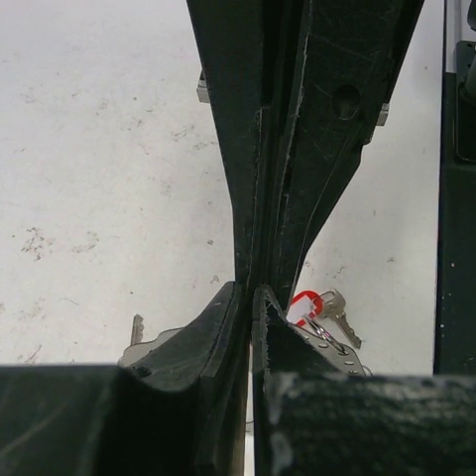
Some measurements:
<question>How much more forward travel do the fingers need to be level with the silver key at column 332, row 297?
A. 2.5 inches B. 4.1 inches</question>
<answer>B.</answer>
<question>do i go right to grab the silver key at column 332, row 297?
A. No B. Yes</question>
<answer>B.</answer>
